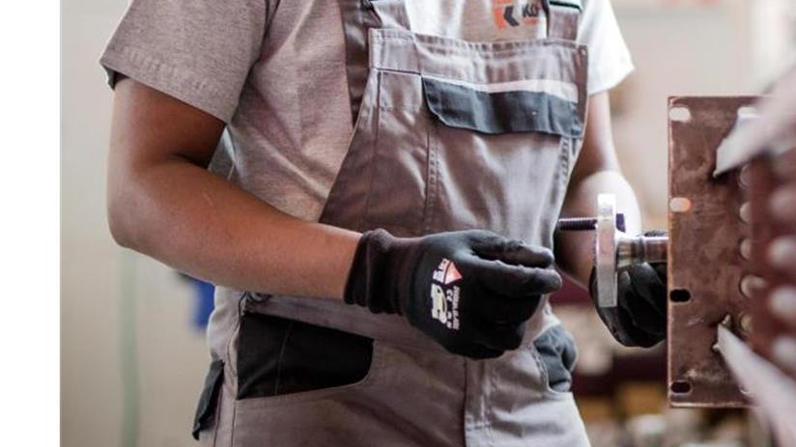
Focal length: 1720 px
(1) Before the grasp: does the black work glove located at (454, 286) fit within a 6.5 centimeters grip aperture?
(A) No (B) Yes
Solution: (A) No
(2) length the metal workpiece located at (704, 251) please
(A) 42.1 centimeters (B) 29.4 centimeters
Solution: (B) 29.4 centimeters
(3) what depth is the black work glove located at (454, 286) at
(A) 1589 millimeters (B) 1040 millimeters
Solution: (A) 1589 millimeters
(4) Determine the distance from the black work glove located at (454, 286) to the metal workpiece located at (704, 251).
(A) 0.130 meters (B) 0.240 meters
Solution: (B) 0.240 meters
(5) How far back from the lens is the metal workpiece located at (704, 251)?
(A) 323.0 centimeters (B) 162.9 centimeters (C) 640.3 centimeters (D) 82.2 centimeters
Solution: (B) 162.9 centimeters
